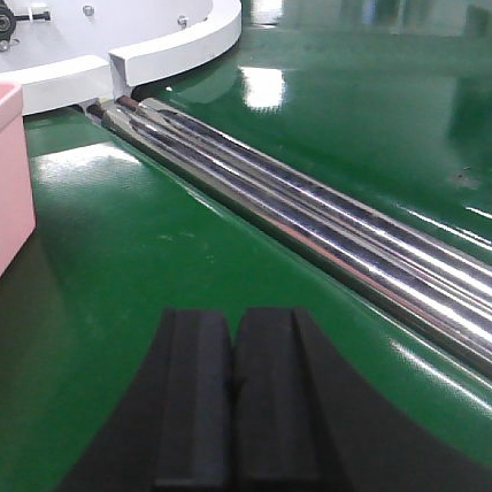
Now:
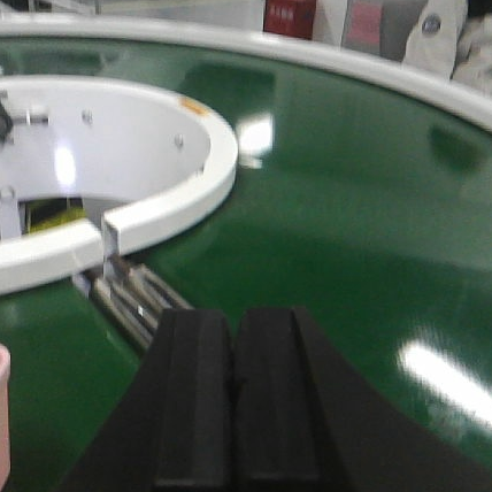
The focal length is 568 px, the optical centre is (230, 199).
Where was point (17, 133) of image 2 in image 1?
[21, 32]
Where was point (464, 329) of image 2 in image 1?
[480, 120]
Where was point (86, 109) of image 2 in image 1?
[87, 5]
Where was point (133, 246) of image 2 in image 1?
[142, 80]
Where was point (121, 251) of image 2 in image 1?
[129, 83]
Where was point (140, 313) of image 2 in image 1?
[153, 129]
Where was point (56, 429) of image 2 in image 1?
[77, 201]
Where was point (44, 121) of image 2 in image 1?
[46, 18]
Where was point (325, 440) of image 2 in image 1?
on the gripper
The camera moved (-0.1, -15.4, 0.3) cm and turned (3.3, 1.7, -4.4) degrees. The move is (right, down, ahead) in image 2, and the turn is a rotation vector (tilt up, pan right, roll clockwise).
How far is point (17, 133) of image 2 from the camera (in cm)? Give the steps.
In image 1: (21, 32)
Lens distortion: small
With the camera's turn undone = (21, 32) rotated by (-3.3, -1.7, 4.4) degrees = (17, 49)
Shift in y = 49 - 133 = -84 px
Pixels from centre = 49 - 199 = -150 px
Depth = (focal length · move down - pixels from centre · move ahead) / shift = (568 · (-15.4) - (-150) · 0.3) / (-84) = (-8747.2 - (-45)) / (-84) = -8702.2 / (-84) = 103.6 cm
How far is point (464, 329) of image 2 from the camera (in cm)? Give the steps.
In image 1: (480, 120)
Lens distortion: small
With the camera's turn undone = (480, 120) rotated by (-3.3, -1.7, 4.4) degrees = (463, 172)
Shift in y = 172 - 329 = -157 px
Pixels from centre = 172 - 199 = -27 px
Depth = (focal length · move down - pixels from centre · move ahead) / shift = (568 · (-15.4) - (-27) · 0.3) / (-157) = (-8747.2 - (-8.1)) / (-157) = -8739.1 / (-157) = 55.7 cm
